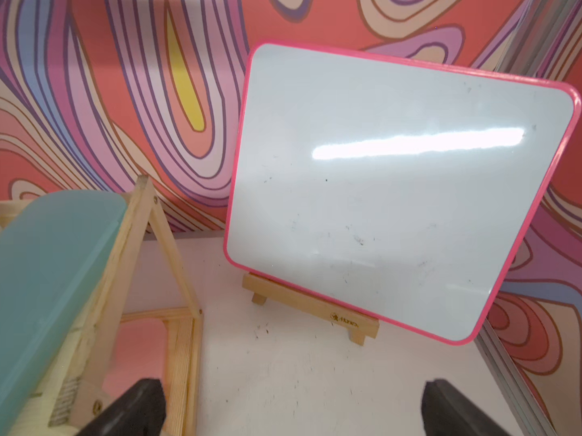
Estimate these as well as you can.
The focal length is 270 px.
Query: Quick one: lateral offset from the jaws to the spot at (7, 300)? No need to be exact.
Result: left by 164 mm
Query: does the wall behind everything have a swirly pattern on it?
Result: yes, it's covered in colorful wavy swirls.
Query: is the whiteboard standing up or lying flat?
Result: propped upright, leaning back
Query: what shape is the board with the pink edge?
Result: it's a rectangle with rounded corners.
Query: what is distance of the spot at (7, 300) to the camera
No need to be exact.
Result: about 151 mm
